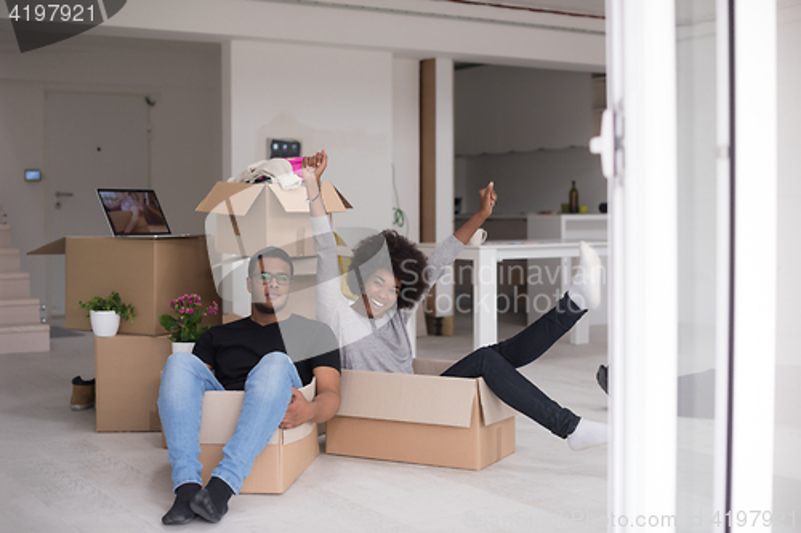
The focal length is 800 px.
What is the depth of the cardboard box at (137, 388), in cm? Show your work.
Edge pixels: (132, 335), (132, 431)
Real size ~ 35.1 cm
Apparent size = 431 - 335 = 96 px
Distance = focal length * real size / apparent size = 800 * 35.1 / 96 = 292.5 cm
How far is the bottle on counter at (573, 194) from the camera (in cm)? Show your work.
Edge pixels: (573, 180), (574, 213)
Real size ~ 29.3 cm
Apparent size = sqrt((574 - 573)**2 + (213 - 180)**2) = 33 px
Distance = focal length * real size / apparent size = 800 * 29.3 / 33 = 710.3 cm
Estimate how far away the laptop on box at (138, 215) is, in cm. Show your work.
Edge pixels: (96, 189), (170, 234)
Real size ~ 33.4 cm
Apparent size = sqrt((170 - 96)**2 + (234 - 189)**2) = 87 px
Distance = focal length * real size / apparent size = 800 * 33.4 / 87 = 307.1 cm
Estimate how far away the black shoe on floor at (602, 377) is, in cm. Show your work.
Edge pixels: (605, 365), (605, 393)
Real size ~ 9.3 cm
Apparent size = 393 - 365 = 28 px
Distance = focal length * real size / apparent size = 800 * 9.3 / 28 = 265.7 cm
